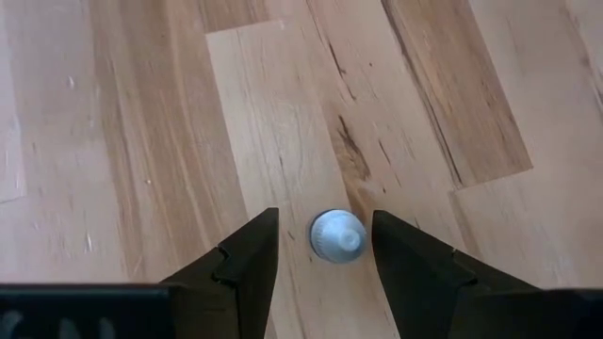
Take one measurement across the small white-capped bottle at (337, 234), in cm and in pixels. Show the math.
Actual size ≈ 1.9 cm
Endpoints: (337, 209), (337, 263)
Apparent size = 263 - 209 = 54 px
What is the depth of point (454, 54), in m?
0.148
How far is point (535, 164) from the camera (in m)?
0.141
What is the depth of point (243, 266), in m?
0.065
